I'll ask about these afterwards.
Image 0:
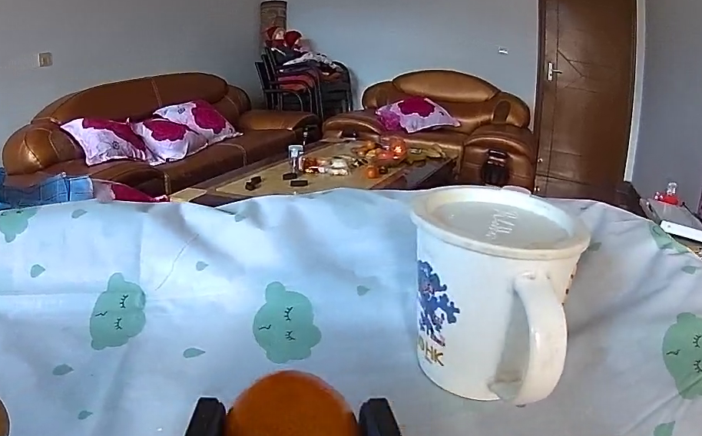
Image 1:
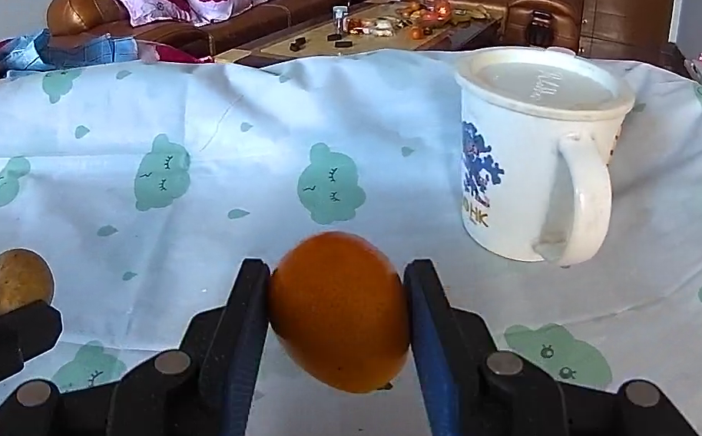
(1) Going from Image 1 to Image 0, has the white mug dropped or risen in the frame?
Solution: Dropped
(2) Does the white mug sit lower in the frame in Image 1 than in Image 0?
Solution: No
